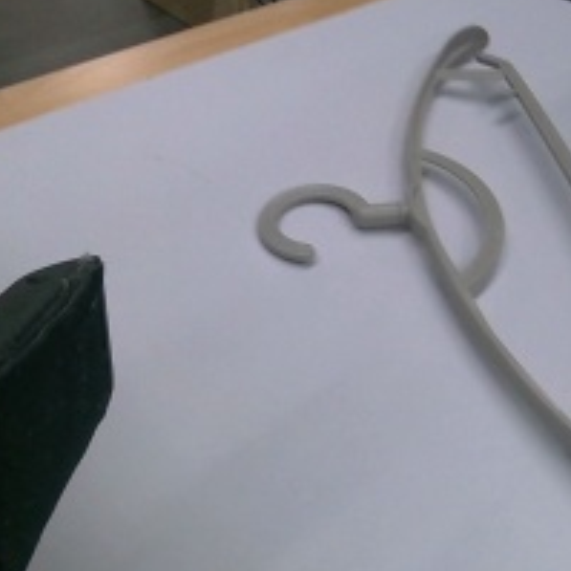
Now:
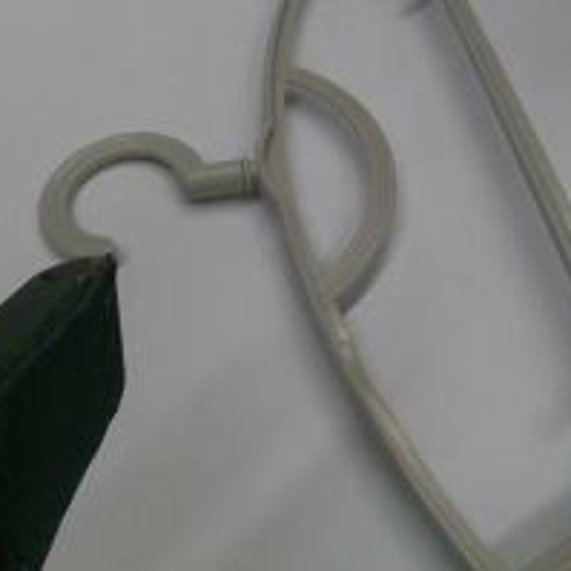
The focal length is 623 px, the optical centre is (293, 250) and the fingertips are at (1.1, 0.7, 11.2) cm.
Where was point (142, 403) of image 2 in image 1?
[327, 359]
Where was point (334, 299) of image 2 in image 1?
[468, 289]
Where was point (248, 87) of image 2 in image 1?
[392, 162]
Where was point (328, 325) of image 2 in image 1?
[465, 304]
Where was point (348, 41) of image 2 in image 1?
[459, 139]
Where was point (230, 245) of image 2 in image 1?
[390, 258]
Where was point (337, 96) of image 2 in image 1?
[457, 168]
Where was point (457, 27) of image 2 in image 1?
[540, 131]
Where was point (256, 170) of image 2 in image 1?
[408, 209]
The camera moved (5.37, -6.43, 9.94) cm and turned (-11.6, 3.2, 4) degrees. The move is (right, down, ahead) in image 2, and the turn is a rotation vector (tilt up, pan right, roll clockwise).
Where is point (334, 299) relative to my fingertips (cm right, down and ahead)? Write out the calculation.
Same point in image 1: (468, 289)
Lens distortion: small
Corrected for the turn = (468, 289) rotated by (11.6, -3.2, -4) degrees = (430, 152)
Parallax in y = 152 − 299 = -147 px
Pixels from centre = 152 − 250 = -98 px
Depth = (focal length × move down − pixels from centre × move ahead) ÷ parallax = (623 × (-6.43) − (-98) × 9.94) ÷ (-147) = (-4005.89 − (-974.12)) ÷ (-147) = -3031.77 ÷ (-147) = 20.6 cm
Right of the camera = (x − centre x) × depth ÷ focal length = (334 − 293) × 20.6 ÷ 623 = 1.4 cm
Down from the camera = (y − centre y) × depth ÷ focal length = (299 − 250) × 20.6 ÷ 623 = 1.6 cm
From the fingertips = (right, down, depth) − fingertips = (1.4, 1.6, 20.6) − (1.1, 0.7, 11.2) = (0.3, 0.9, 9.4) cm
If I closed now, would that point be between the fingertips? no
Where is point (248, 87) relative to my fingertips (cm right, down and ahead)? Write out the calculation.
Same point in image 1: (392, 162)
Lens distortion: small
Corrected for the turn = (392, 162) rotated by (11.6, -3.2, -4) degrees = (350, 23)
Parallax in x = 350 − 248 = 102 px
Pixels from centre = 350 − 293 = 57 px
Depth = (focal length × move right − pixels from centre × move ahead) ÷ parallax = (623 × 5.37 − 57 × 9.94) ÷ 102 = (3345.51 − 566.58) ÷ 102 = 2778.93 ÷ 102 = 27.2 cm
Right of the camera = (x − centre x) × depth ÷ focal length = (248 − 293) × 27.2 ÷ 623 = -2.0 cm
Down from the camera = (y − centre y) × depth ÷ focal length = (87 − 250) × 27.2 ÷ 623 = -7.1 cm
From the fingertips = (right, down, depth) − fingertips = (-2.0, -7.1, 27.2) − (1.1, 0.7, 11.2) = (-3.1, -7.8, 16.0) cm
If I closed now, would that point be between the fingertips? no
